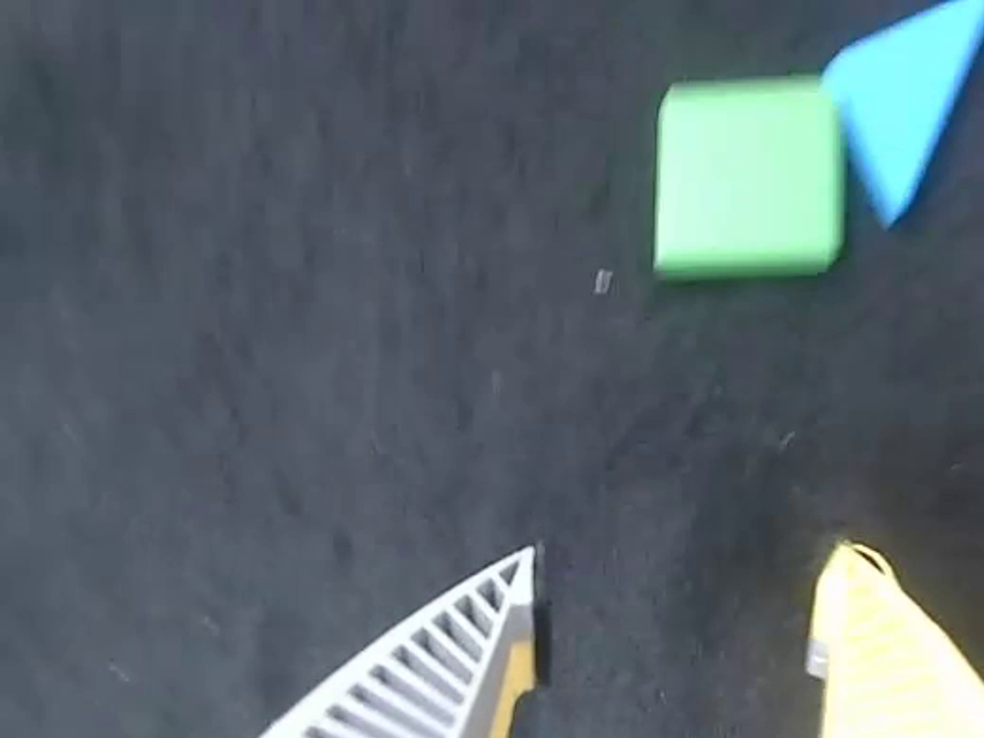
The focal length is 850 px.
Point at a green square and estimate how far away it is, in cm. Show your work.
Pixel: (750, 165)
Edge pixels: (657, 178), (843, 178)
Apparent size = 843 − 657 = 186 px
True size ≈ 3.9 cm
Depth = focal length × true size ÷ apparent size = 850 × 3.9 ÷ 186 = 17.8 cm
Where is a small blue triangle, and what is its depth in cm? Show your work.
Pixel: (894, 84)
Edge pixels: (829, 65), (949, 117)
Apparent size = √((949 − 829)² + (117 − 65)²) = 131 px
True size ≈ 2.7 cm
Depth = focal length × true size ÷ apparent size = 850 × 2.7 ÷ 131 = 17.5 cm
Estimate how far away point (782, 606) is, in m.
0.177
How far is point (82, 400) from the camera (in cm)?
21.6
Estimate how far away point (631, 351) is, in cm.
19.0
